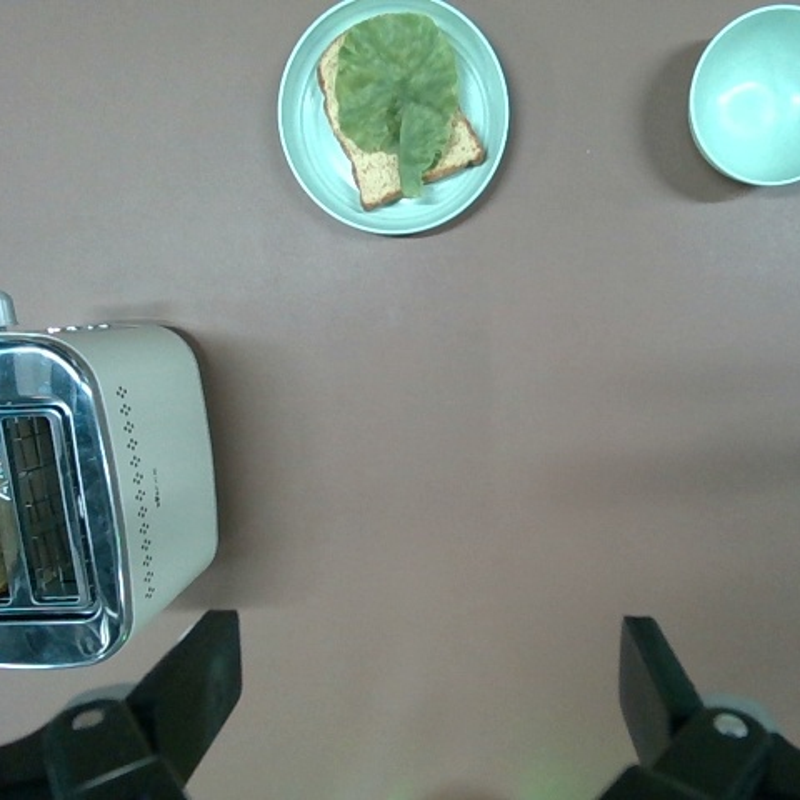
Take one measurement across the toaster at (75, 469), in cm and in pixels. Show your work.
Actual size ≈ 25.7 cm
Opposite edges: (75, 325), (75, 665)
Size in the image = 665 - 325 = 340 px
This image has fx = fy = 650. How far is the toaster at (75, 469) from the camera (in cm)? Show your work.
Depth = focal length * actual size / size in the image = 650 * 25.7 / 340 = 49.1 cm
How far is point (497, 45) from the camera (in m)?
0.560
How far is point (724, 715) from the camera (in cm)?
11.1
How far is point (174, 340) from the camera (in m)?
0.581
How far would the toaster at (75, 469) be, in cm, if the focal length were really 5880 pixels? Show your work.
Depth = focal length * actual size / size in the image = 5880 * 25.7 / 340 = 444.5 cm
